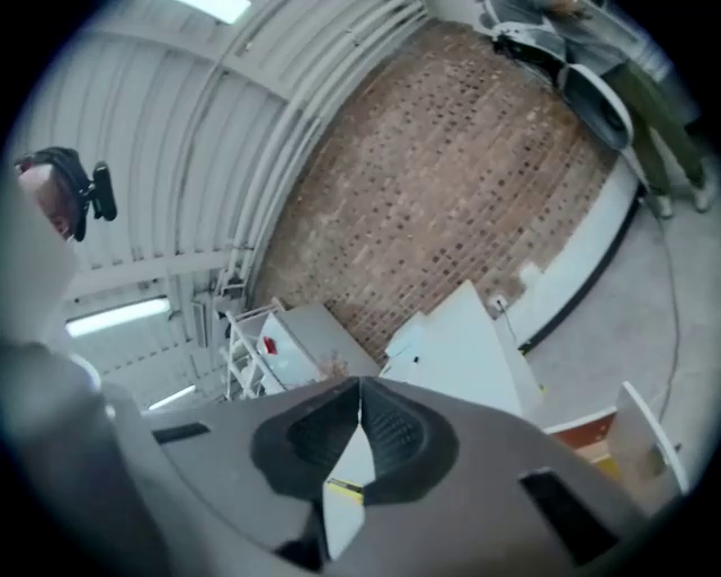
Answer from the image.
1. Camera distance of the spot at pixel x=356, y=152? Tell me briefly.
4.0 feet, roughly.
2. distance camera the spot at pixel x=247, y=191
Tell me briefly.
It's about 5.1 feet away.
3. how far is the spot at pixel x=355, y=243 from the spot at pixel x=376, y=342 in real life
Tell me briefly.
The distance is about 3.0 feet.
